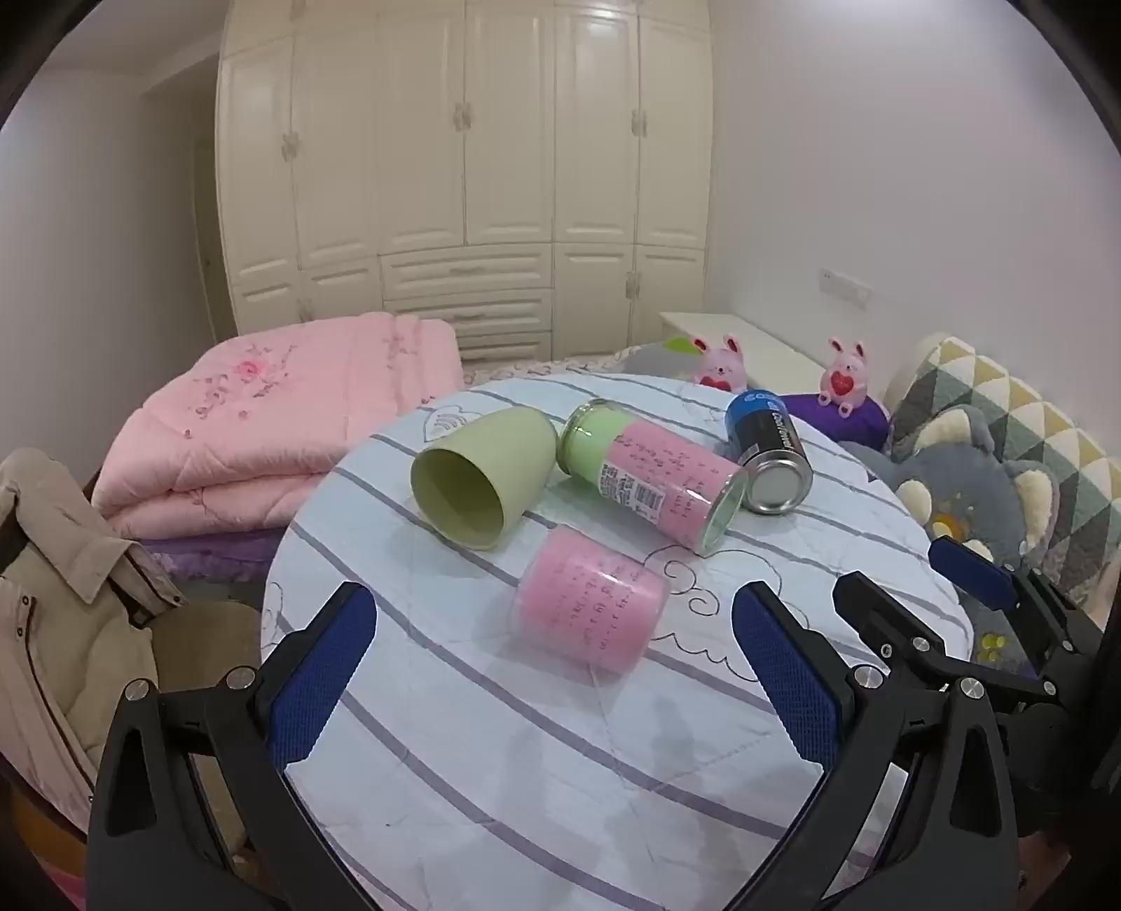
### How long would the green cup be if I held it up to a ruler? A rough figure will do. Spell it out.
one hundred sixteen millimetres

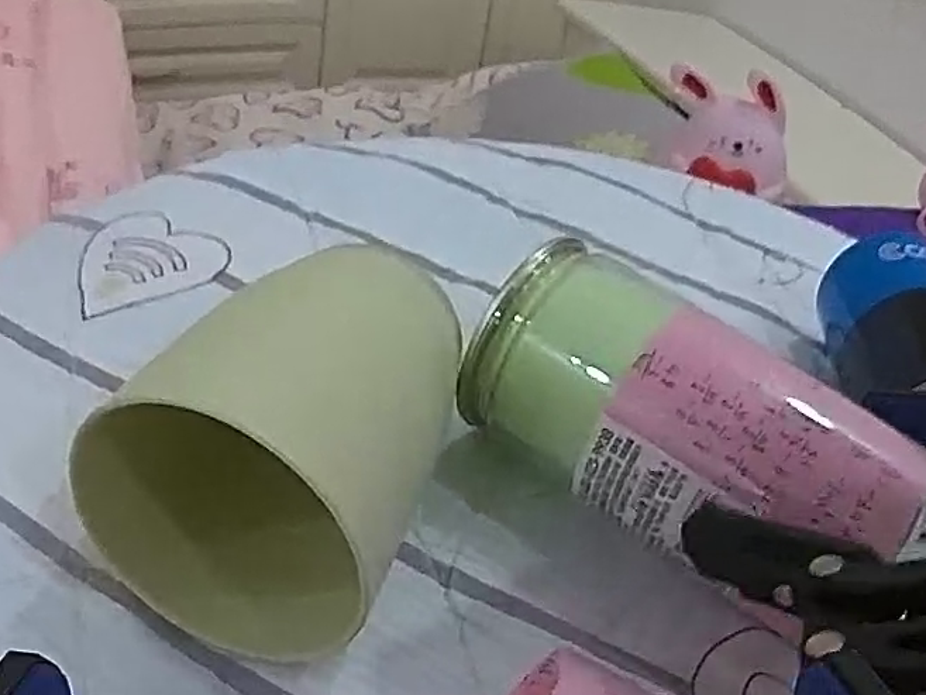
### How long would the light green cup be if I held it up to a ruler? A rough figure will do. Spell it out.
one hundred fourteen millimetres

